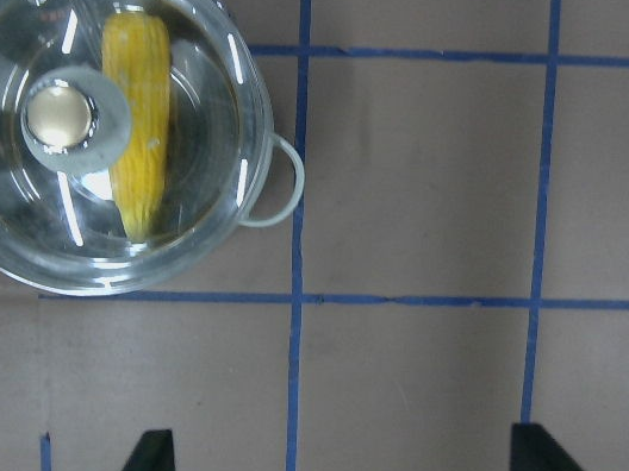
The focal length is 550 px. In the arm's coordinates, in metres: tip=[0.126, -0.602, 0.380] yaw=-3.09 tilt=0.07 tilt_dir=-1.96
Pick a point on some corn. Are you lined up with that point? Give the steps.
Corn: pixel (135, 37)
Going straight down, the gripper lands at: (300, 280)
Offset right in the picture: about -0.124 m
Offset up in the picture: about 0.201 m
Picture right, in the arm's axes = (cos(yaw), sin(yaw)) = (cos(-3.09), sin(-3.09)) = (-0.999, -0.052)
Picture up, in the arm's axes = (-sin(yaw), cos(yaw)) = (0.052, -0.999)
Move = offset right * picture right + offset up * picture up = -0.124 * (-0.999, -0.052) + 0.201 * (0.052, -0.999) = (0.134, -0.194) m
New position = tip + move = (0.126, -0.602) + (0.134, -0.194) = (0.260, -0.796) m
Length of the move = sqrt(0.134^2 + (-0.194)^2) = 0.236 m
Lined up (within 0.02 m)? 0.236 >= 0.02, so no
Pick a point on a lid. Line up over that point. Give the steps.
Lid: pixel (95, 108)
Going straight down, the gripper lands at: (300, 280)
Offset right in the picture: about -0.126 m
Offset up in the picture: about 0.131 m
Picture right, in the arm's axes = (cos(yaw), sin(yaw)) = (cos(-3.09), sin(-3.09)) = (-0.999, -0.052)
Picture up, in the arm's axes = (-sin(yaw), cos(yaw)) = (0.052, -0.999)
Move = offset right * picture right + offset up * picture up = -0.126 * (-0.999, -0.052) + 0.131 * (0.052, -0.999) = (0.133, -0.124) m
New position = tip + move = (0.126, -0.602) + (0.133, -0.124) = (0.259, -0.726) m
Length of the move = sqrt(0.133^2 + (-0.124)^2) = 0.182 m
Lined up to begin with (within 0.02 m)? 0.182 >= 0.02, so no
